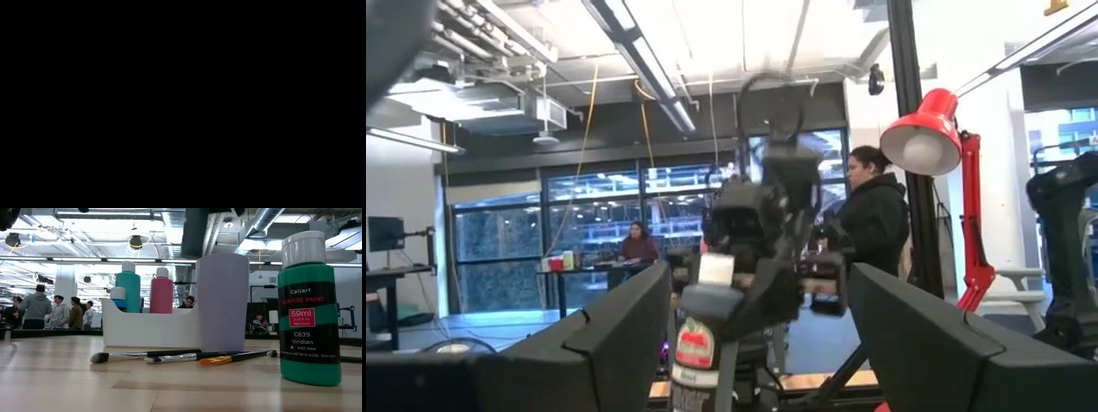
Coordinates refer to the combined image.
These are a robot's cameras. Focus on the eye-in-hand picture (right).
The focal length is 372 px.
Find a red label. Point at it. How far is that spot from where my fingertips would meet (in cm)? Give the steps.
Where the fingertips would meet: pixel (768, 274), depth ~ 11.0 cm
Red label: pixel (695, 345), depth ~ 27.4 cm
Ahead = object depth - fingertip depth = 27.4 - 11.0 = 16.4 cm
Right of the fingertips ~ -3.9 cm
Down from the fingertips ~ 8.1 cm
Distance = sqrt(ahead**2 + right**2 + down**2) = sqrt(16.4**2 + (-3.9)**2 + 8.1**2) = 18.7 cm
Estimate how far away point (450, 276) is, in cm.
455.9
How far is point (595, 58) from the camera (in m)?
3.849
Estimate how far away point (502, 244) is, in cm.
461.5
